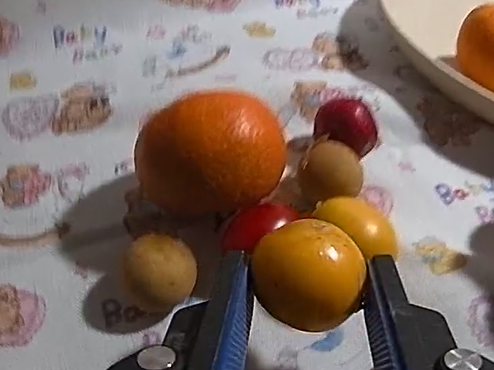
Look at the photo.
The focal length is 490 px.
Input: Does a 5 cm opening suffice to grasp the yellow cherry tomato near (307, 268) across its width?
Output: yes
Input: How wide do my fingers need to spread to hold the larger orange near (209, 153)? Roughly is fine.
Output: about 5 cm
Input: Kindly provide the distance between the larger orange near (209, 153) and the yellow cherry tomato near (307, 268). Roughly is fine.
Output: about 5 cm
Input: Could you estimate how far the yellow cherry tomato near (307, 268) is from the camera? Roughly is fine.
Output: about 11 cm
